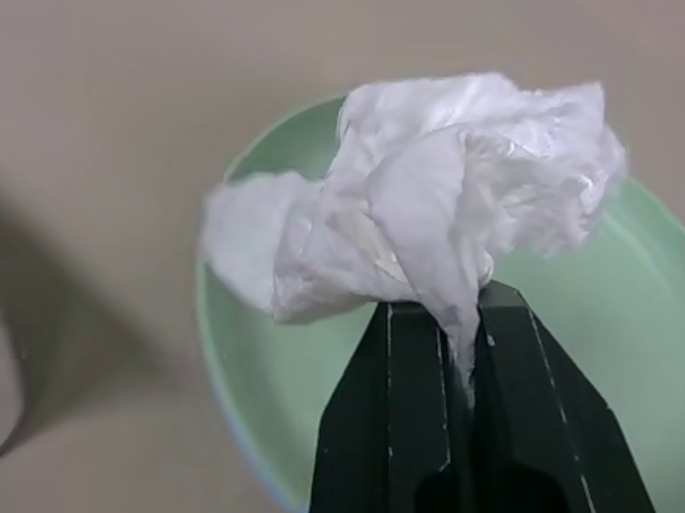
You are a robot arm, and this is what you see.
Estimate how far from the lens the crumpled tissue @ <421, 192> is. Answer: ~84 mm
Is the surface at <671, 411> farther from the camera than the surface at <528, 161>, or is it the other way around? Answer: the surface at <671, 411>
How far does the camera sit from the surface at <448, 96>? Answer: ~102 mm
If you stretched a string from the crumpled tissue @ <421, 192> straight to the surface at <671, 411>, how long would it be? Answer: ~189 mm
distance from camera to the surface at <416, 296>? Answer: ~82 mm
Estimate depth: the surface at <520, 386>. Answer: ~69 mm
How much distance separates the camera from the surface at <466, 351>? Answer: ~79 mm
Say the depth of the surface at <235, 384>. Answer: ~180 mm
